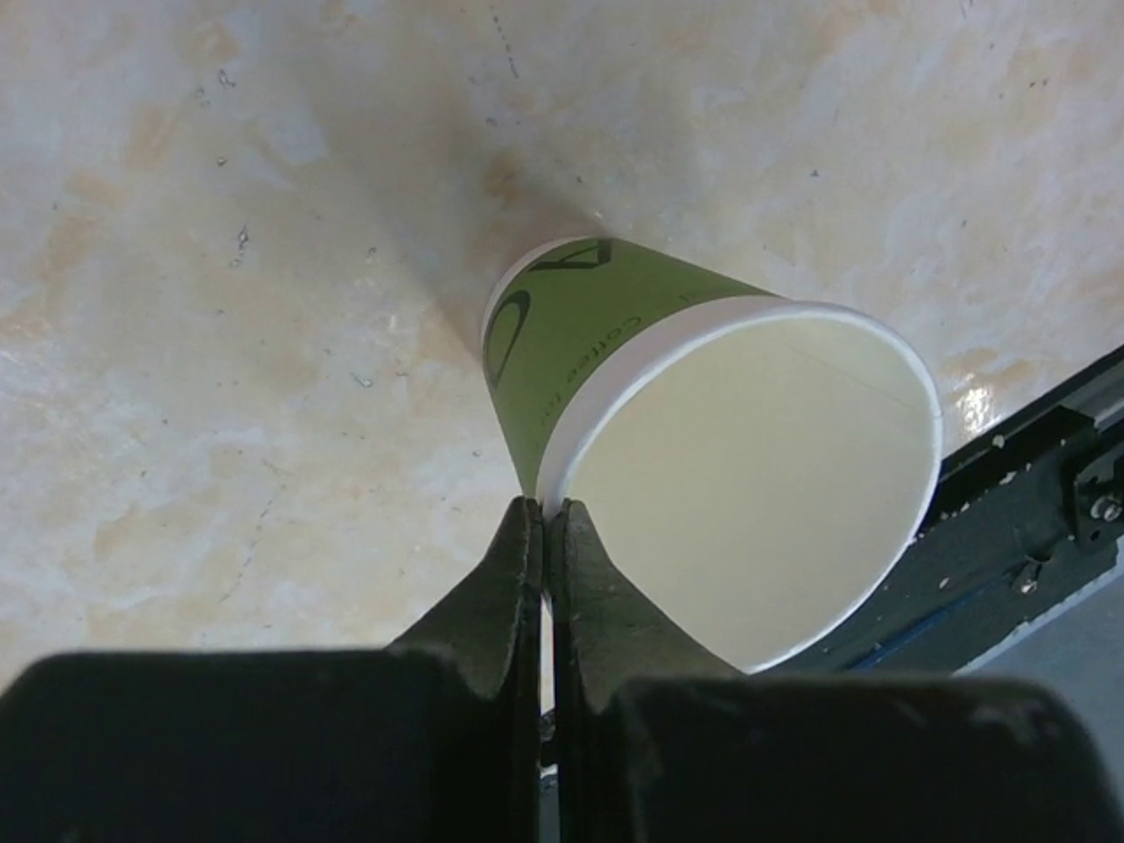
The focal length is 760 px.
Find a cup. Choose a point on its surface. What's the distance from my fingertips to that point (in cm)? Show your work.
Where the fingertips would meet: at (550, 521), depth ≈ 14.9 cm
Cup: at (720, 408), depth ≈ 18.1 cm
Ahead = object depth − fingertip depth = 18.1 − 14.9 = 3.2 cm
Right of the fingertips ≈ 4.1 cm
Down from the fingertips ≈ -2.3 cm
Total distance = √(ahead² + right² + down²) = √(3.2² + 4.1² + (-2.3)²) = 5.7 cm
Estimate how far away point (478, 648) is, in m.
0.08
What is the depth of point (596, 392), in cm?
13.5
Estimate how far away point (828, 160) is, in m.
0.24
